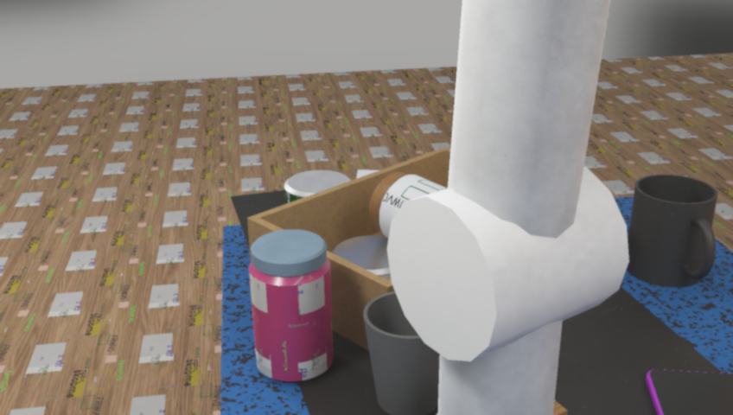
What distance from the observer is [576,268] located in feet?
1.501

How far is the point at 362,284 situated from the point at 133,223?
8.796 feet

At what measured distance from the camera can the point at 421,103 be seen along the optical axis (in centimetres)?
470.8

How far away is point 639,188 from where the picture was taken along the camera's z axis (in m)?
0.837

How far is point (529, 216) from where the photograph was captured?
43.8cm

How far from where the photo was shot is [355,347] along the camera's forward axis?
74.4 centimetres

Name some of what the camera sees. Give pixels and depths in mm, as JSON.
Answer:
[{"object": "cup", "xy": [400, 360], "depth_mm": 620}]

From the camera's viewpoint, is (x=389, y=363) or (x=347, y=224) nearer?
(x=389, y=363)

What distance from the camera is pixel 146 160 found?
3891 millimetres

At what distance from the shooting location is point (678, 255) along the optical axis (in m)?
0.823

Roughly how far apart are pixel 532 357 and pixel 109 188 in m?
3.333

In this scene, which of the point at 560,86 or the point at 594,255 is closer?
the point at 560,86

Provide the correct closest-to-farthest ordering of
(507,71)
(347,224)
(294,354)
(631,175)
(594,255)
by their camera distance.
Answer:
(507,71)
(594,255)
(294,354)
(347,224)
(631,175)

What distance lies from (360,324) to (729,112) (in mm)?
4286

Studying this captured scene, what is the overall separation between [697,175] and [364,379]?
10.815 ft

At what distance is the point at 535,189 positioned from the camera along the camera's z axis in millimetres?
431

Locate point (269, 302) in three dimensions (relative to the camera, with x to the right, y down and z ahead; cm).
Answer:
(-7.8, 7.6, 66.0)

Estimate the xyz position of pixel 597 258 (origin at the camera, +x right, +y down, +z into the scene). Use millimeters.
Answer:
(131, 29, 466)
